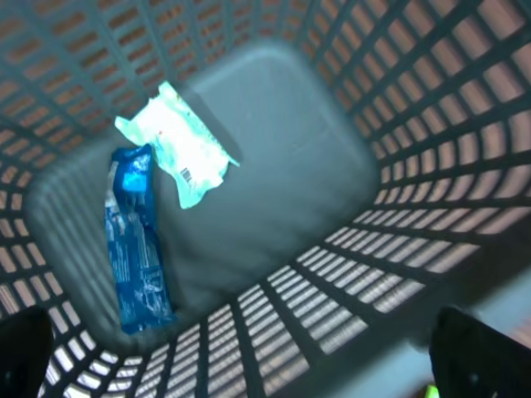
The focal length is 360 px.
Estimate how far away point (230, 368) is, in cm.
23.8
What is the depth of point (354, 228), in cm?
35.9
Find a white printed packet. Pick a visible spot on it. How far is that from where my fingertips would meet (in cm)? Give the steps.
Where the fingertips would meet: pixel (232, 327), depth ≈ 9.5 cm
White printed packet: pixel (166, 126), depth ≈ 37.6 cm
Forward = object depth − fingertip depth = 37.6 − 9.5 = 28.1 cm
Right of the fingertips ≈ -7.2 cm
Down from the fingertips ≈ -11.1 cm
Straight-line distance = √(forward² + right² + down²) = √(28.1² + (-7.2)² + (-11.1)²) = 31.1 cm
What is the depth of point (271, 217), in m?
0.40
